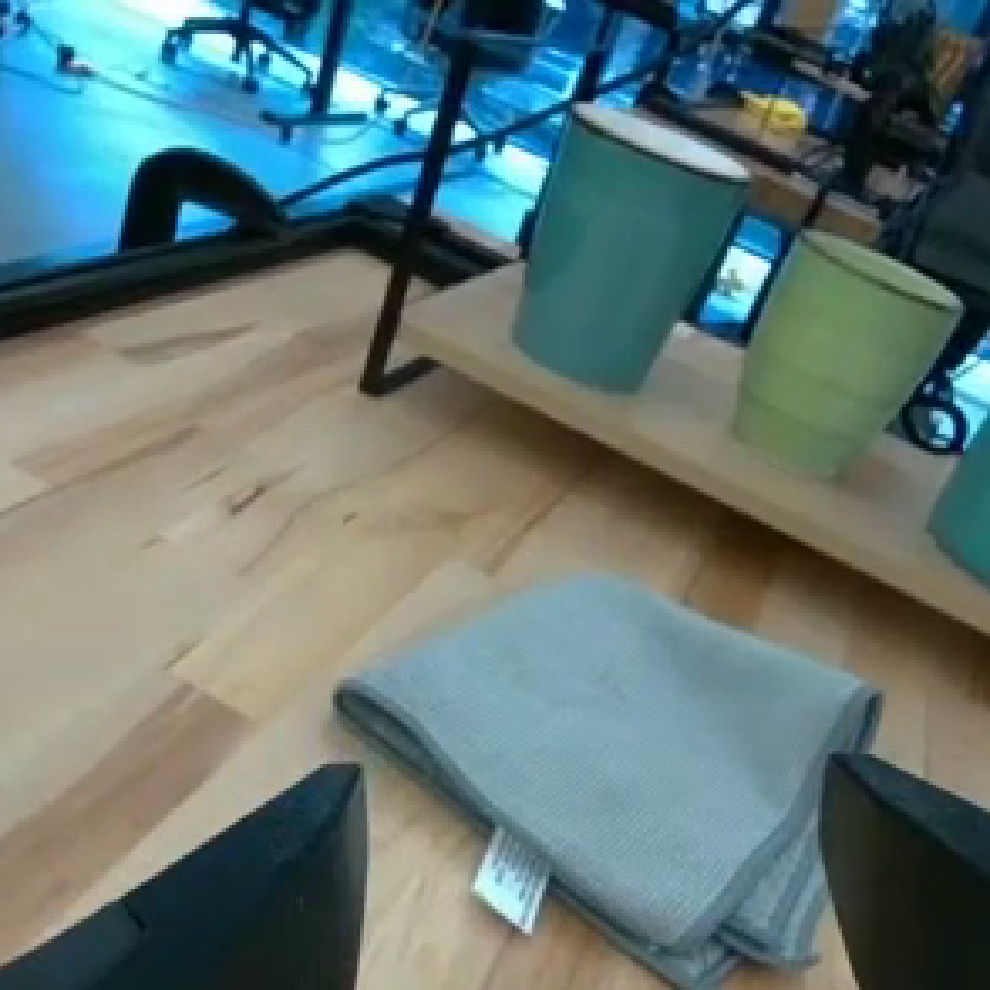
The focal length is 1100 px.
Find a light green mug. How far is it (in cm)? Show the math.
Position in the image: (856, 324)
Opposite edges: (763, 324), (908, 397)
Size in pixels = sqrt((908 - 763)^2 + (397 - 324)^2) = 162 px
Actual size: about 7.9 cm
Distance = focal length * actual size / size in pixels = 1100 * 7.9 / 162 = 53.6 cm
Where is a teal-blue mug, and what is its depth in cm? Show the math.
Position in the image: (648, 190)
Opposite edges: (540, 221), (699, 285)
Size in pixels = sqrt((699 - 540)^2 + (285 - 221)^2) = 171 px
Actual size: about 8.5 cm
Distance = focal length * actual size / size in pixels = 1100 * 8.5 / 171 = 54.7 cm
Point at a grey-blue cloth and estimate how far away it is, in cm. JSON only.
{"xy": [607, 725], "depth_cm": 38.3}
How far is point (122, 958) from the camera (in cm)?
6.6
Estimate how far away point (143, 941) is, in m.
0.069
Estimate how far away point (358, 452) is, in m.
0.521
